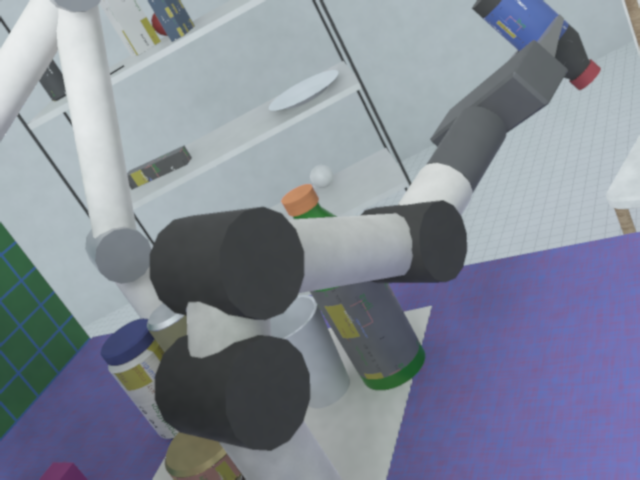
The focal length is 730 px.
Query: Which one's nearer, the spot at pixel [349, 290] or the spot at pixel [50, 93]?
Result: The spot at pixel [349, 290]
Query: Can you tell if the bottle at pixel [532, 25] is more than 550 millimeters away from the camera?
Result: Yes
Query: Looking at this photo, what's the depth of the spot at pixel [196, 234], in mm? A rough figure will do.
Result: ~422 millimeters
Query: Guess how far the spot at pixel [446, 456] is from the lens. (Unit: mm) A rough figure will do.
Result: ~577 millimeters
Query: What distance separates the spot at pixel [385, 293] from the camera, in mm? A rough figure will do.
Result: ~653 millimeters
Query: Work out how far the spot at pixel [153, 382] is from the camera's viewpoint. (Unit: mm) A rough figure will do.
Result: ~743 millimeters
